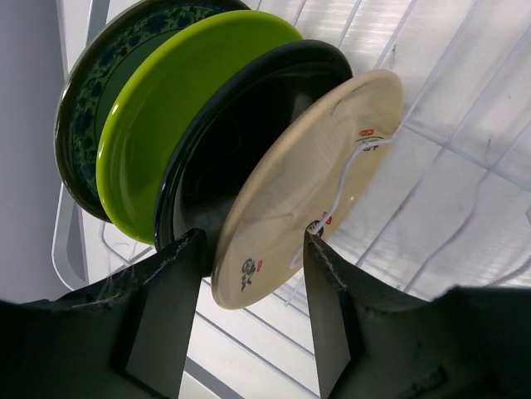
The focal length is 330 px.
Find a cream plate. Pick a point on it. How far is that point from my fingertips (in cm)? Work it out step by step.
Where the fingertips would meet: pixel (252, 239), depth: about 14.9 cm
Cream plate: pixel (303, 150), depth: about 13.7 cm
Ahead = object depth - fingertip depth = 13.7 - 14.9 = -1.2 cm
Right of the fingertips: about 2.2 cm
Down from the fingertips: about -3.9 cm
Total distance = sqrt(ahead^2 + right^2 + down^2) = sqrt((-1.2)^2 + 2.2^2 + (-3.9)^2) = 4.6 cm
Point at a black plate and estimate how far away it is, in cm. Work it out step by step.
Position in the image: (233, 130)
Edges: (157, 247), (316, 40)
Span in the image = sqrt((316 - 157)^2 + (247 - 40)^2) = 261 px
Real span: about 11.7 cm
Depth = focal length * real span / span in the image = 330 * 11.7 / 261 = 14.8 cm
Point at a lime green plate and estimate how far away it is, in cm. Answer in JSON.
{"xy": [172, 85], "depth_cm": 14.9}
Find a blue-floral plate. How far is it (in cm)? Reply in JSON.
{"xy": [133, 35], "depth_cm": 14.8}
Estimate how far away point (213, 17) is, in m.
0.142
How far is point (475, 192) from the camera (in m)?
0.219
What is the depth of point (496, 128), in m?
0.204
